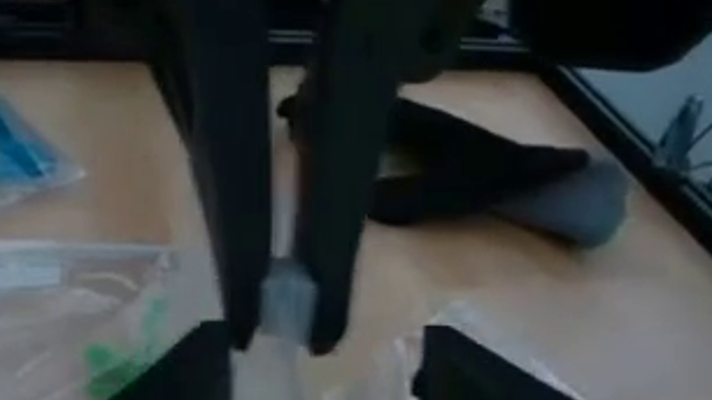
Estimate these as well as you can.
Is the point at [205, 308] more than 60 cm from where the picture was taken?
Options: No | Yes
No
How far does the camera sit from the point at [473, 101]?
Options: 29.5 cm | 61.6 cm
61.6 cm
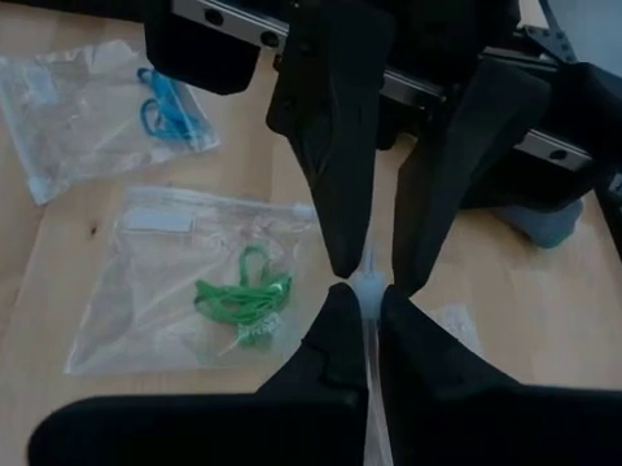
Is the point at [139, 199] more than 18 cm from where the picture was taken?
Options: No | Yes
Yes
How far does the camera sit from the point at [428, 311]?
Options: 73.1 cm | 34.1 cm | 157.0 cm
34.1 cm
